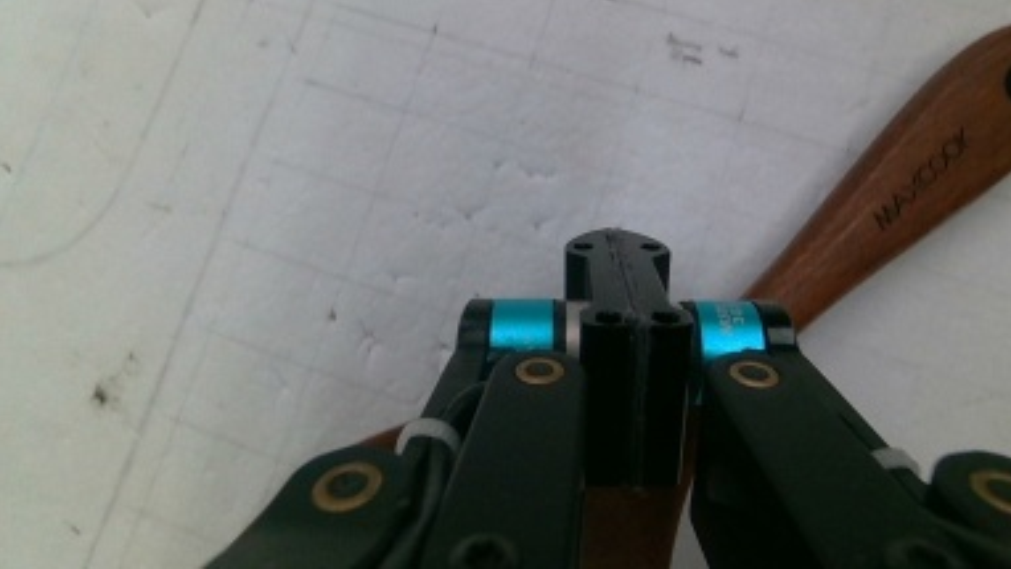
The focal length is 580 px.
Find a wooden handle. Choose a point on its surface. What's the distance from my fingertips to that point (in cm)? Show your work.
Where the fingertips would meet: pixel (605, 289), depth ≈ 11.4 cm
Wooden handle: pixel (1001, 99), depth ≈ 11.2 cm
Forward = object depth - fingertip depth = 11.2 - 11.4 = -0.2 cm
Right of the fingertips ≈ 7.8 cm
Down from the fingertips ≈ -3.7 cm
Total distance = √(forward² + right² + down²) = √((-0.2)² + 7.8² + (-3.7)²) = 8.6 cm
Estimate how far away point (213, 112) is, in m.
0.13
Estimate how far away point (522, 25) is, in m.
0.13
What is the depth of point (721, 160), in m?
0.12
